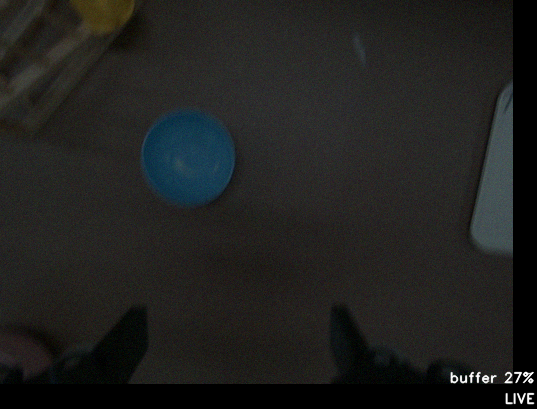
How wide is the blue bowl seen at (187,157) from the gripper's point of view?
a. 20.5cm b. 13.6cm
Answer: b
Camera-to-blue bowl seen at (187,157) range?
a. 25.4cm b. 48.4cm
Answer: b
